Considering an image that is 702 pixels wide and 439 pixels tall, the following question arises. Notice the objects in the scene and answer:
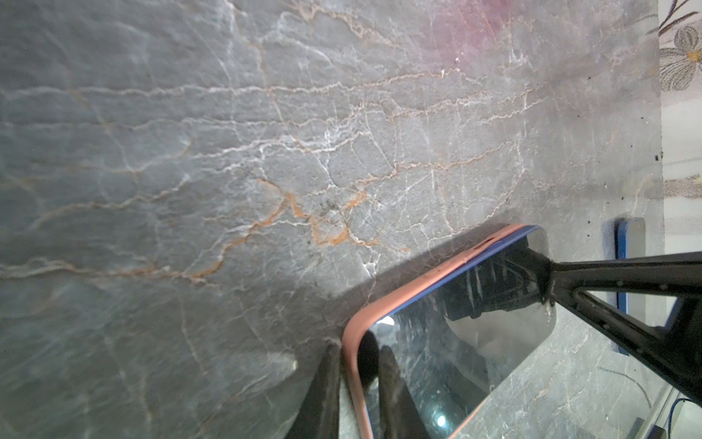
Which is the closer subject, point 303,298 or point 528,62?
point 303,298

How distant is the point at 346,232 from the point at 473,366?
0.095m

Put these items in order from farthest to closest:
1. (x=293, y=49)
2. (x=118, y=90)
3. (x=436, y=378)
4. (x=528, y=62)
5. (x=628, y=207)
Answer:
(x=628, y=207) > (x=528, y=62) > (x=436, y=378) > (x=293, y=49) > (x=118, y=90)

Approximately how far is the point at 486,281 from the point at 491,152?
0.257ft

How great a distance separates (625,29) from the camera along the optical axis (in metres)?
0.309

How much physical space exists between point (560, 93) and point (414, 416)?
0.261 m

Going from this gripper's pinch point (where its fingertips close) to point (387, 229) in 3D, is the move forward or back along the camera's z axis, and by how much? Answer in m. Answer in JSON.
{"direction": "forward", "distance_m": 0.021}

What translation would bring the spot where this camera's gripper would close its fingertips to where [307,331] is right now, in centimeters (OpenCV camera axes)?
(-1.9, -0.9, 0.1)

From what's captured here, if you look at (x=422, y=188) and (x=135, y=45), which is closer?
(x=135, y=45)

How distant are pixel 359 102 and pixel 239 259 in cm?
7.7

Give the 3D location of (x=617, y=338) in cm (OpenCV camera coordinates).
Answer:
(14.6, 6.5, 13.8)

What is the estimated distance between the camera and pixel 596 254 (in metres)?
0.251

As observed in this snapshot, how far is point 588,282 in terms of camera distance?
5.65 inches

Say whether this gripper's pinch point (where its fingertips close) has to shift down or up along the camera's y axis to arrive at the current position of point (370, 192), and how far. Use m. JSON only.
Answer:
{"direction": "up", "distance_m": 0.061}

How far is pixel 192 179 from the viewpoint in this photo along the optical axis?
0.076 metres

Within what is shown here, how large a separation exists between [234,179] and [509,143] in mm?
173

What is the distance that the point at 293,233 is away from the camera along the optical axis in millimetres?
92

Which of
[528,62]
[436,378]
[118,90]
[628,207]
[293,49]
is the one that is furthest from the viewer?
[628,207]

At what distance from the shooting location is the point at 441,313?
115 mm

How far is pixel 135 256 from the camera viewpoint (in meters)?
0.069

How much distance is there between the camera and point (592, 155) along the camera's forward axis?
0.248 meters

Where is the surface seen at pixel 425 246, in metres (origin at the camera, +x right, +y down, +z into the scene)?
(0.035, 0.015, 0.127)

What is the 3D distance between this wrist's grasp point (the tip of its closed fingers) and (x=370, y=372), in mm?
7

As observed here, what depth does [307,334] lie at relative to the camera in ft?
0.311

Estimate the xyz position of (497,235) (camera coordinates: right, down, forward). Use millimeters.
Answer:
(85, 11, 151)

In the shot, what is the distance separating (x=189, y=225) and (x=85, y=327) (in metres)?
0.033
